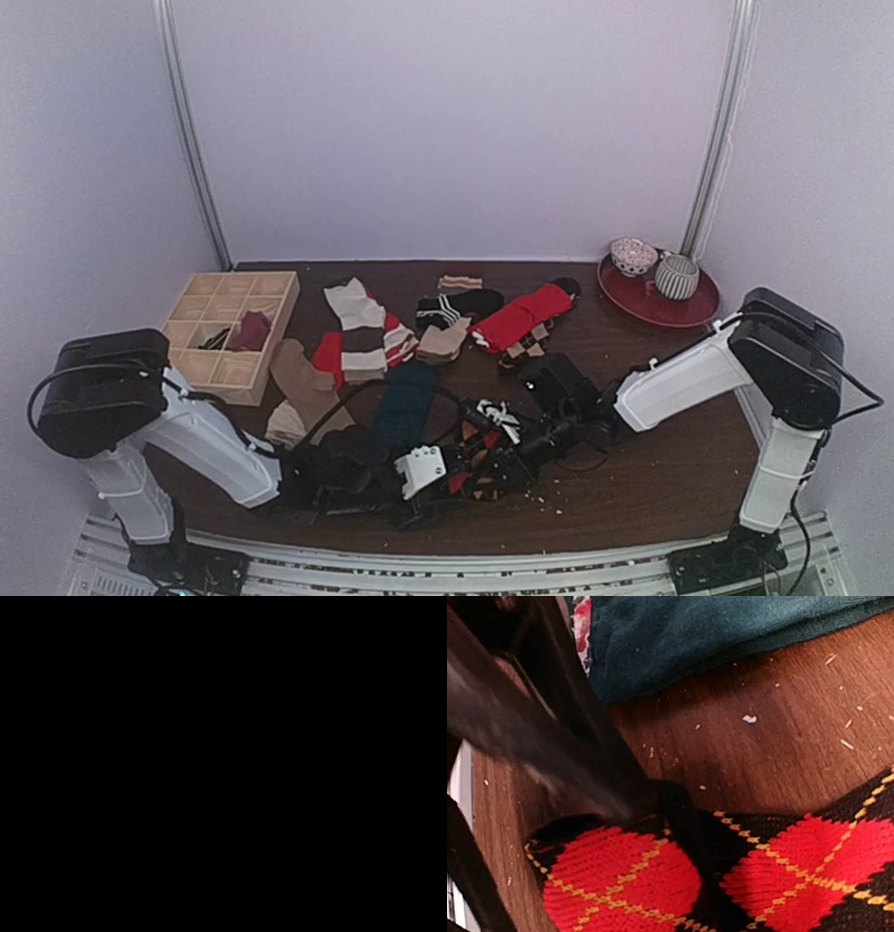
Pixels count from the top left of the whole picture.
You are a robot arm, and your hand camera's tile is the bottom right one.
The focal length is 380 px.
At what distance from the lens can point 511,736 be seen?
0.061m

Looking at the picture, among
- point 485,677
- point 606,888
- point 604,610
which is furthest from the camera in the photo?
point 604,610

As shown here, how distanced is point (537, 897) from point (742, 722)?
10.9 cm

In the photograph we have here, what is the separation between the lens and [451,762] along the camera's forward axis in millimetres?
127

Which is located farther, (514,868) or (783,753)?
(514,868)

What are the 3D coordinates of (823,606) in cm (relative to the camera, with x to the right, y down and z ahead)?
(5.0, -5.0, 10.9)

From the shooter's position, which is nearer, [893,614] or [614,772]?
[614,772]

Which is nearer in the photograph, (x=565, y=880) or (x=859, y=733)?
(x=565, y=880)

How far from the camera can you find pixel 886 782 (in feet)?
0.270

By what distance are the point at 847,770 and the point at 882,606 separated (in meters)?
0.058

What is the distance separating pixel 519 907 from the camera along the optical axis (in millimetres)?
151

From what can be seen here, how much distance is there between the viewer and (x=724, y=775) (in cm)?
12.4

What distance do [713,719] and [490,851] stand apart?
12.8 cm

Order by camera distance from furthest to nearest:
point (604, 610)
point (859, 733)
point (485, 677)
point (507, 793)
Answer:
point (507, 793), point (604, 610), point (859, 733), point (485, 677)

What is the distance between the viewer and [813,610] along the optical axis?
111 mm

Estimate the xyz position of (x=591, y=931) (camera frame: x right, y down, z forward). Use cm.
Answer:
(-1.8, 3.8, 7.9)

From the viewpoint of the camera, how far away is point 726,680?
0.135 m

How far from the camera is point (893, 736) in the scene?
0.099 metres

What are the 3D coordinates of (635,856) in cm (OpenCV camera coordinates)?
(-0.8, 2.1, 8.3)

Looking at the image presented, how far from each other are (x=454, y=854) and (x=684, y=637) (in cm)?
11.0

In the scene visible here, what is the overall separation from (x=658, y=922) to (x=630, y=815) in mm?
26

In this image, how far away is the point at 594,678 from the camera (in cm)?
14.8
